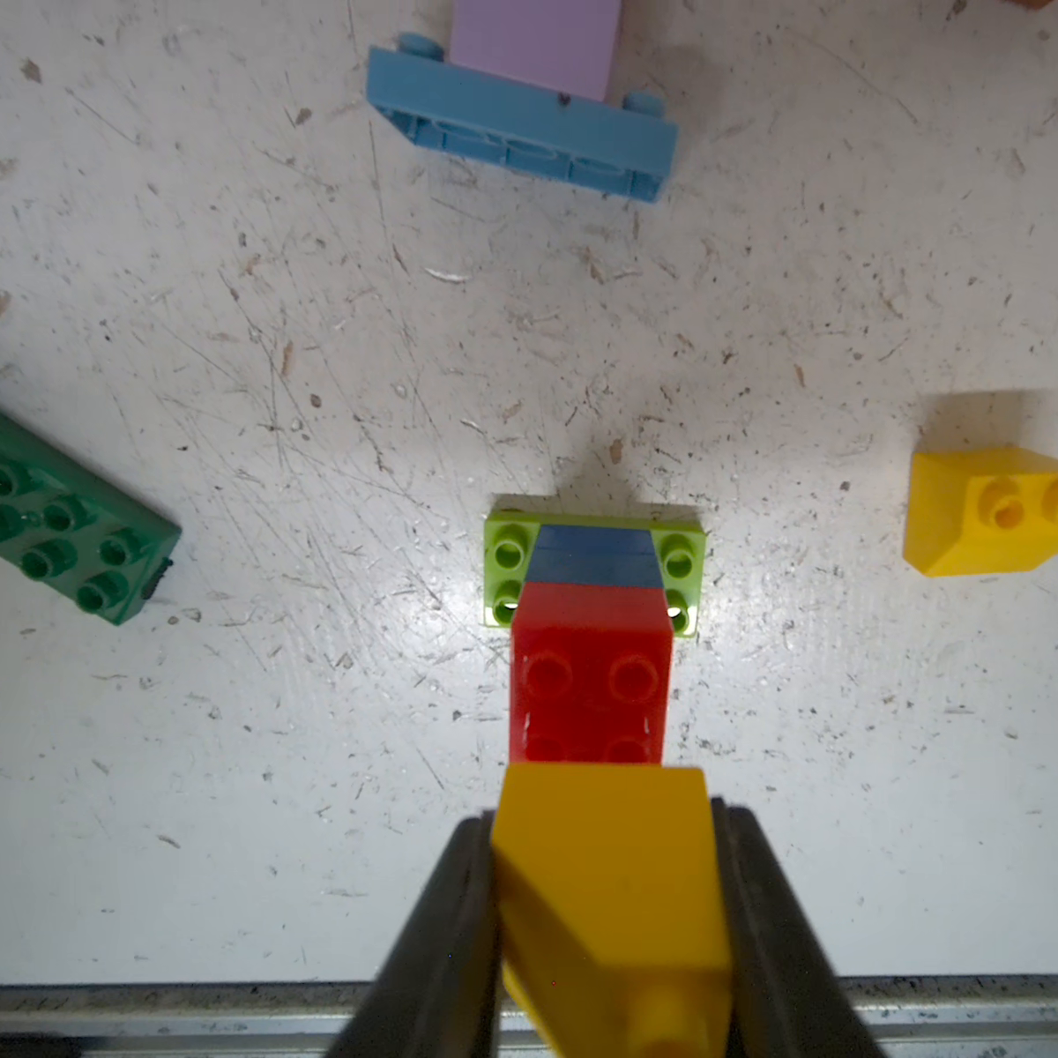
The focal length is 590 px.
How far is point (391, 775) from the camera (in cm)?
20.1
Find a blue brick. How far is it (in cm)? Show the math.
Location: (476, 115)
Edge pixels: (368, 77), (673, 157)
Size in pixels = sqrt((673 - 368)^2 + (157 - 77)^2) = 315 px
Physical size ≈ 6.5 cm
Depth = focal length * physical size / size in pixels = 590 * 6.5 / 315 = 12.2 cm
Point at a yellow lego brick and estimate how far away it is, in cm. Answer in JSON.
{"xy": [1000, 504], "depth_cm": 14.8}
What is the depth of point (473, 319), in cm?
16.4
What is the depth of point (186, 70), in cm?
14.8
